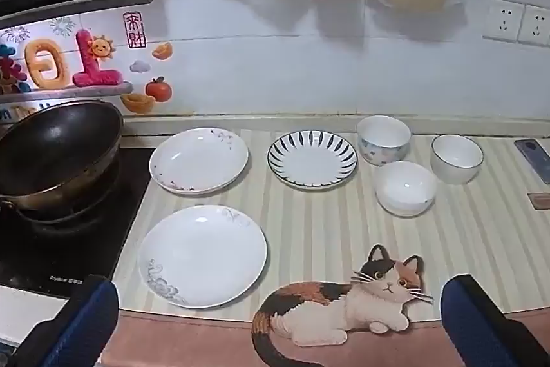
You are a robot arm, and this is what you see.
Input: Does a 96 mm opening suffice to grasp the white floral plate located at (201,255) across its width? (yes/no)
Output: no
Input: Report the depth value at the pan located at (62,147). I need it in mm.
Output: 754
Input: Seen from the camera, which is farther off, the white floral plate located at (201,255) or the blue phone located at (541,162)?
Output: blue phone
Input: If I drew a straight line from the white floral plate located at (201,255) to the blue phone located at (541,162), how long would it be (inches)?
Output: 31.0
